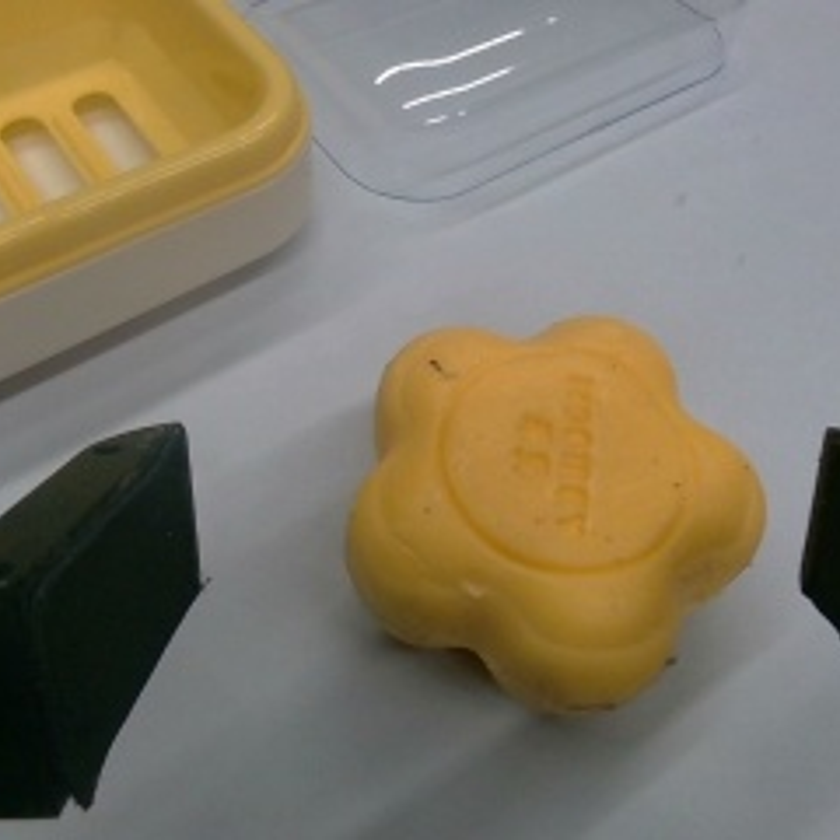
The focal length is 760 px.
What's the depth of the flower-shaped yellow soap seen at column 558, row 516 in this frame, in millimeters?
106

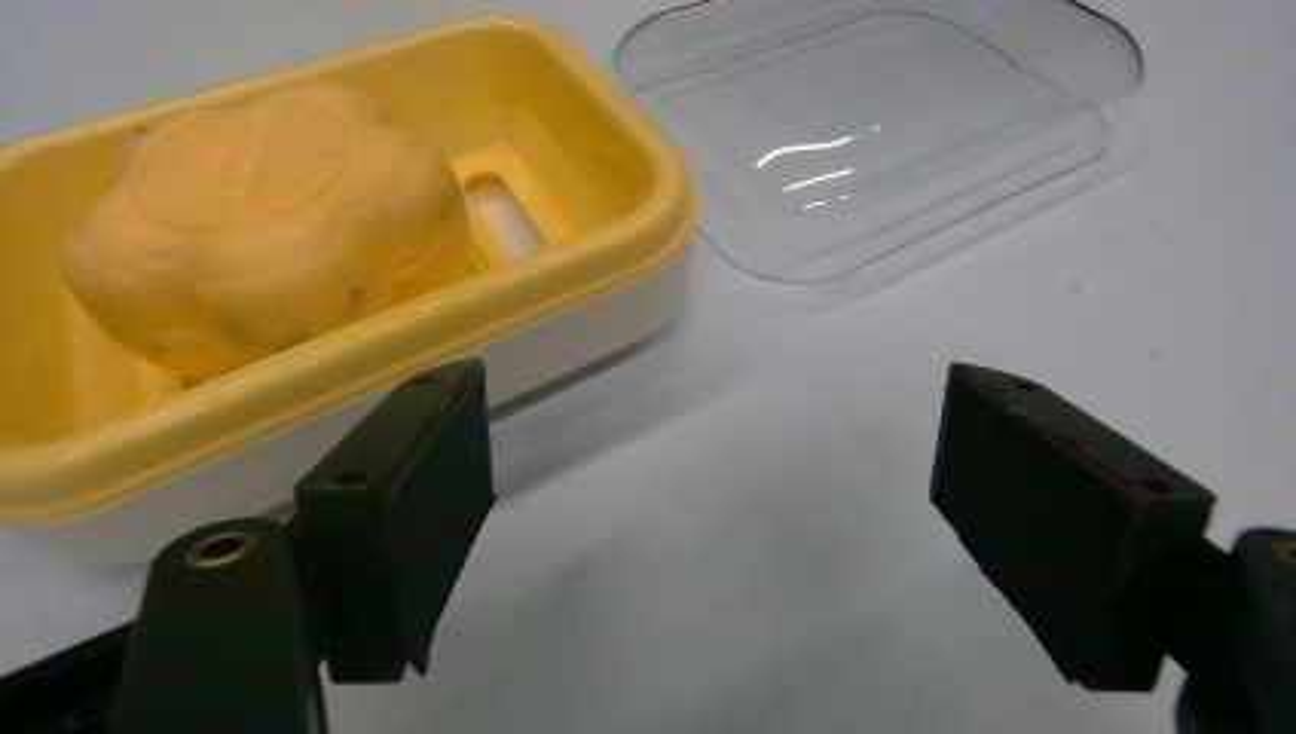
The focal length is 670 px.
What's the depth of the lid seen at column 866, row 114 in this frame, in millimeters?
197

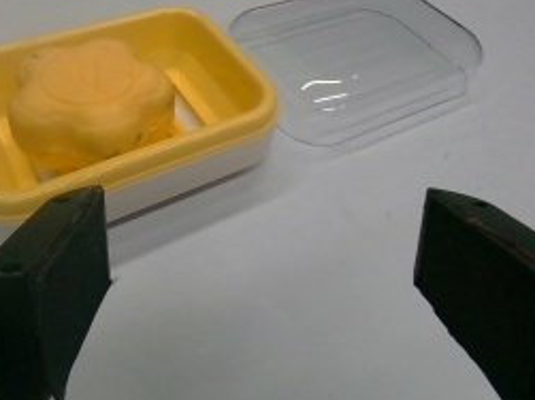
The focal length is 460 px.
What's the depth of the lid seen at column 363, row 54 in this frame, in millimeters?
281

